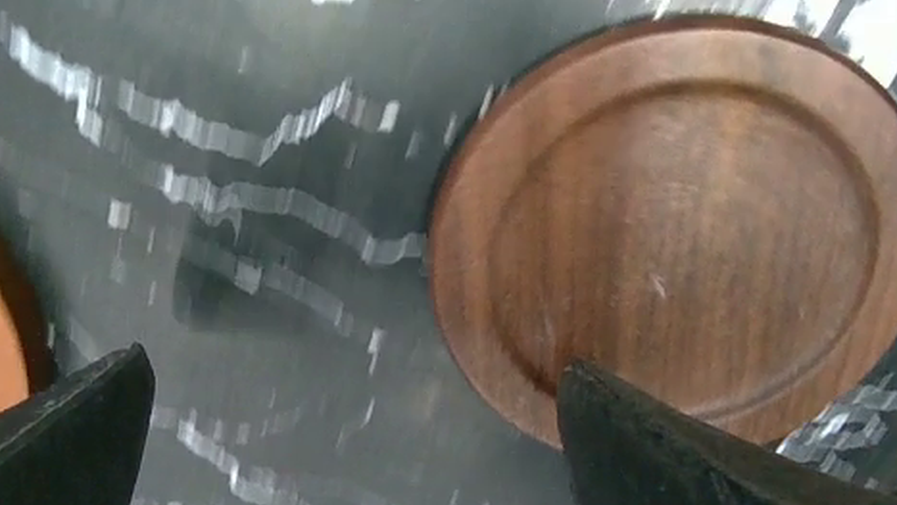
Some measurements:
- How far is the rimmed wooden coaster at column 690, row 210 from me, looking through this camera? Answer in a sentence.
- The range from the camera to the rimmed wooden coaster at column 690, row 210 is 13.6 centimeters.
- How far left/right must the TCP travel to sit in line with the rimmed wooden coaster at column 690, row 210? Answer in a sentence.
- Lining my fingers up with the rimmed wooden coaster at column 690, row 210 takes a sideways move of 6.2 centimeters right.
